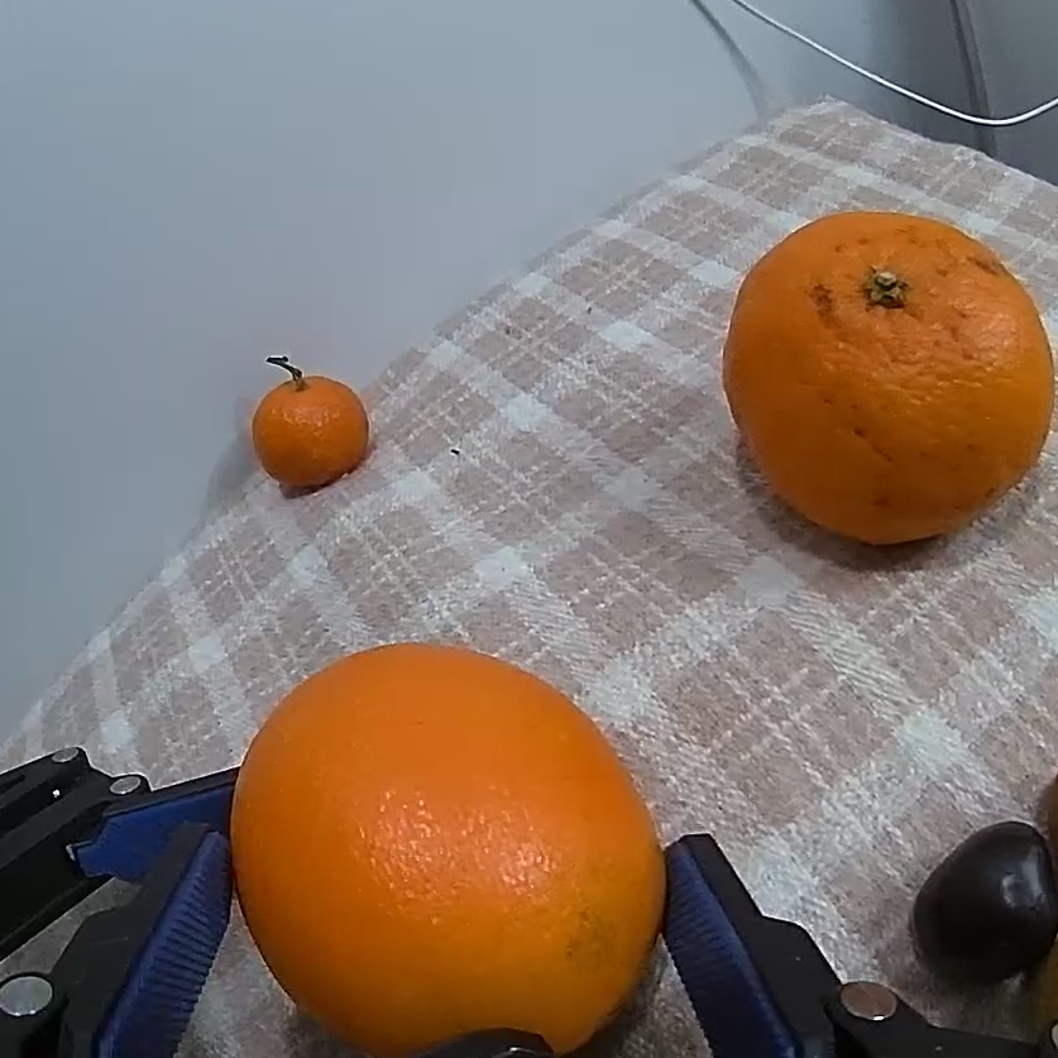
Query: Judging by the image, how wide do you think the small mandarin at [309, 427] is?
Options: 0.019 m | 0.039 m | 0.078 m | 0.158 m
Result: 0.039 m
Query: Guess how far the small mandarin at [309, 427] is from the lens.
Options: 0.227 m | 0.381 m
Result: 0.227 m
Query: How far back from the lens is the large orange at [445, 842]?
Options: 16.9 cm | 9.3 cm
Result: 9.3 cm
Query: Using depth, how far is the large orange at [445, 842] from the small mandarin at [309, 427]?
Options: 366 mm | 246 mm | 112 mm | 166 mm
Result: 166 mm
